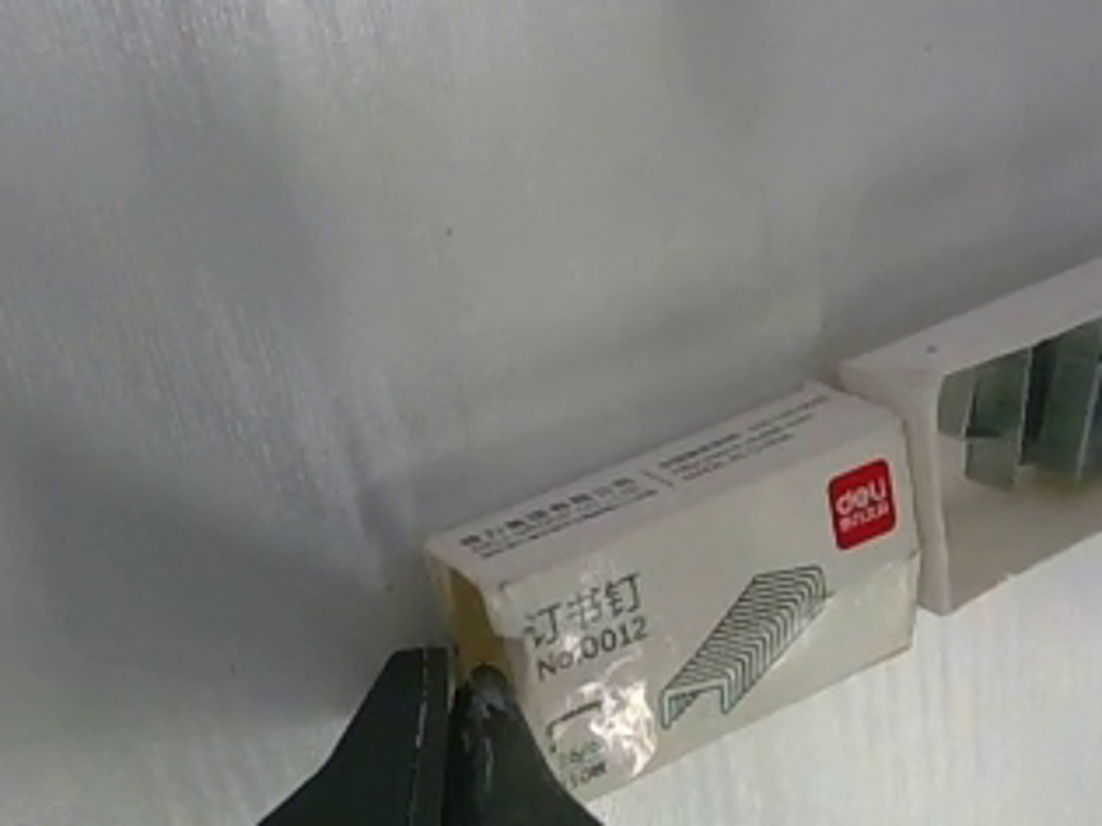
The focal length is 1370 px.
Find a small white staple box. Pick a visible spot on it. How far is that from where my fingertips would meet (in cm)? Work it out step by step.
Where the fingertips would meet: pixel (442, 700), depth ~ 14.9 cm
Small white staple box: pixel (676, 593), depth ~ 13.7 cm
Ahead = object depth - fingertip depth = 13.7 - 14.9 = -1.2 cm
Right of the fingertips ~ 2.3 cm
Down from the fingertips ~ -1.2 cm
Straight-line distance = sqrt(ahead**2 + right**2 + down**2) = sqrt((-1.2)**2 + 2.3**2 + (-1.2)**2) = 2.9 cm
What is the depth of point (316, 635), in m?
0.142
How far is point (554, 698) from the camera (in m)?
0.134
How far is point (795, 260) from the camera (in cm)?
15.2
